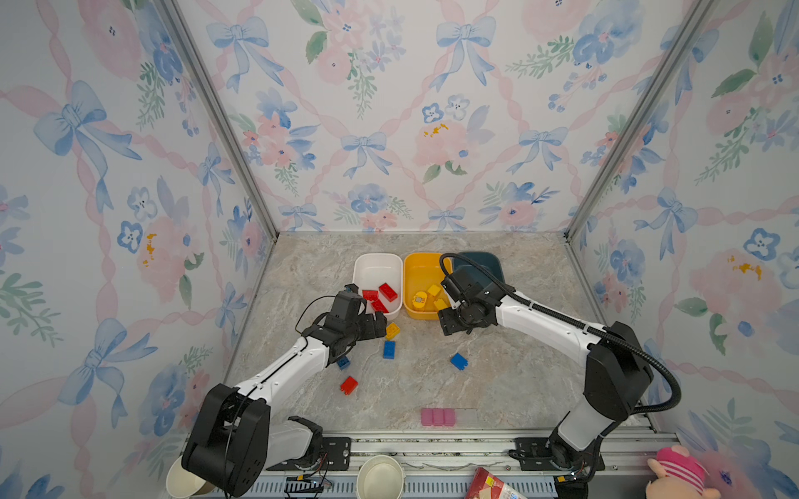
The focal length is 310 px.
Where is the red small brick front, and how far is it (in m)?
(349, 384), 0.858 m
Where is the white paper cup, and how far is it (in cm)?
(379, 473), 74.6 cm
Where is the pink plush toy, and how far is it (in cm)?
(680, 473), 67.4 cm
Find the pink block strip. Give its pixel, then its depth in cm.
(429, 416), 80.5 cm
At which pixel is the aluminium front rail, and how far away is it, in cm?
(422, 454), 76.9 cm
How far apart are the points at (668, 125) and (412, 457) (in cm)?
107.3
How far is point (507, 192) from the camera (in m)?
1.128
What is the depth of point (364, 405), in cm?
83.1
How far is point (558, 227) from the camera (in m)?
1.253
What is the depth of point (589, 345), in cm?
47.3
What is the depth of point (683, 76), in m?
0.773
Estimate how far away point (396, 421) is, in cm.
80.4
